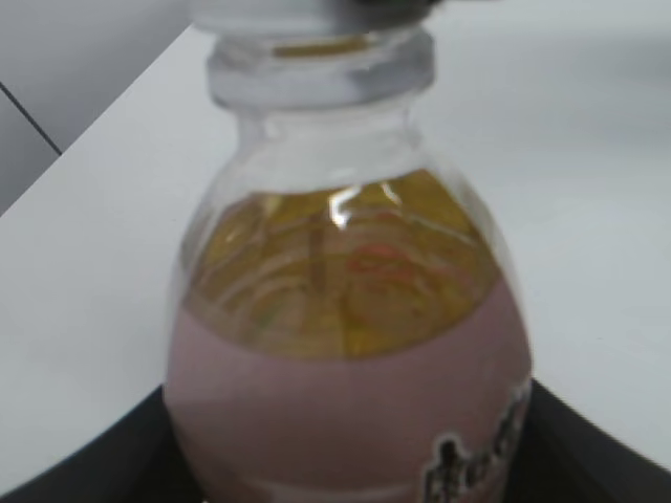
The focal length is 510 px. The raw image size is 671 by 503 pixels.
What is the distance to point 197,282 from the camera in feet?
1.039

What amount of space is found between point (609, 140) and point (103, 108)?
1.585ft

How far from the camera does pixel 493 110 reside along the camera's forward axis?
35.6 cm

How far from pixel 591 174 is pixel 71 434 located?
0.318m

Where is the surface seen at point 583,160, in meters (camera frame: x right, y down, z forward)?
(0.146, -0.043, 0.305)

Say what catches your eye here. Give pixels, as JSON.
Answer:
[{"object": "bottle", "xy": [350, 346]}]

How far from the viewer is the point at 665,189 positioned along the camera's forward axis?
0.278 meters

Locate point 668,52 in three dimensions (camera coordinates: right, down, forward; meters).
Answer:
(0.223, -0.122, 0.348)

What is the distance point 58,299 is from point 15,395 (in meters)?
0.067

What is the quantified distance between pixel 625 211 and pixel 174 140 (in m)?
0.340

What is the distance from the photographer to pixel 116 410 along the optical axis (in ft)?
0.907

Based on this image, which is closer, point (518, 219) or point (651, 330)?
point (651, 330)

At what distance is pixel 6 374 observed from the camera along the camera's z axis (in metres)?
0.314

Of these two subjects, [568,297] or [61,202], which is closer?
[568,297]

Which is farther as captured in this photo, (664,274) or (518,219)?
(518,219)

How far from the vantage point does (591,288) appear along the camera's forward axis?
251 millimetres

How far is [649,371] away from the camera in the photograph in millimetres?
219

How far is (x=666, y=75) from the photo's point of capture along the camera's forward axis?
1.096 ft
